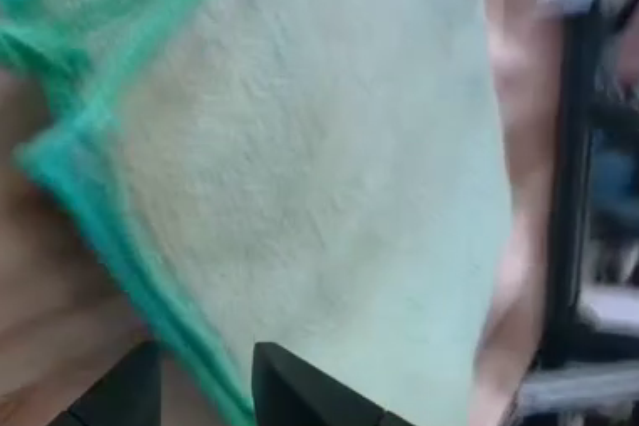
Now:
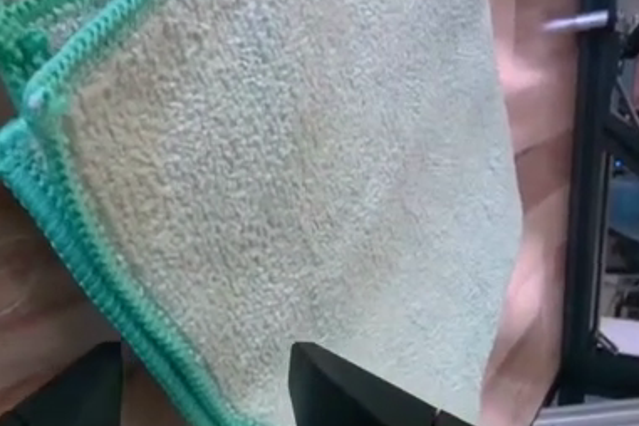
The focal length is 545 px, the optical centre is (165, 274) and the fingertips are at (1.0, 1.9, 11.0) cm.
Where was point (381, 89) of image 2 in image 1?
[383, 83]
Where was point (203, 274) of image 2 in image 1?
[226, 264]
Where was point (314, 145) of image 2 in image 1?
[322, 138]
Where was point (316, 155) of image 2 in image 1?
[323, 147]
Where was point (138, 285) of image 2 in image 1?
[170, 279]
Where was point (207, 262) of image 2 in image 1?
[229, 253]
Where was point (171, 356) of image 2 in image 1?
[198, 343]
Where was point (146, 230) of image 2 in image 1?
[177, 227]
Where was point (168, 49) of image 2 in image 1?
[194, 55]
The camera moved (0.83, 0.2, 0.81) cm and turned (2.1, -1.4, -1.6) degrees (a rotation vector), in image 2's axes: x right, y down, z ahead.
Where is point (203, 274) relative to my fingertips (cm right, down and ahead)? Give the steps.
Same point in image 1: (226, 264)
Lens distortion: small
With the camera's turn undone = (226, 264) rotated by (-2.1, 1.4, 1.6) degrees = (240, 286)
Disparity in x = 240 − 203 = 37 px
Pixels from centre = 240 − 165 = 75 px
Depth = (focal length × move right − pixels from centre × move ahead) / disparity = (545 × 0.83 − 75 × 0.81) / 37 = (452.35 − 60.75) / 37 = 391.6 / 37 = 10.6 cm
Right of the camera = (x − centre x) × depth / focal length = (203 − 165) × 10.6 / 545 = 0.7 cm
Down from the camera = (y − centre y) × depth / focal length = (274 − 274) × 10.6 / 545 = 0.0 cm
Offset = (right, down, depth) − fingertips = (0.7, 0.0, 10.6) − (1.0, 1.9, 11.0) = (-0.3, -1.9, -0.4) cm
Between the fingers? no
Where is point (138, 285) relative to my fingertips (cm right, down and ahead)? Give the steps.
Same point in image 1: (170, 279)
Lens distortion: small
With the camera's turn undone = (170, 279) rotated by (-2.1, 1.4, 1.6) degrees = (183, 299)
Disparity in x = 183 − 138 = 45 px
Pixels from centre = 183 − 165 = 18 px
Depth = (focal length × move right − pixels from centre × move ahead) / disparity = (545 × 0.83 − 18 × 0.81) / 45 = (452.35 − 14.58) / 45 = 437.77 / 45 = 9.7 cm
Right of the camera = (x − centre x) × depth / focal length = (138 − 165) × 9.7 / 545 = -0.5 cm
Down from the camera = (y − centre y) × depth / focal length = (285 − 274) × 9.7 / 545 = 0.2 cm
Offset = (right, down, depth) − fingertips = (-0.5, 0.2, 9.7) − (1.0, 1.9, 11.0) = (-1.5, -1.7, -1.3) cm
Between the fingers? no
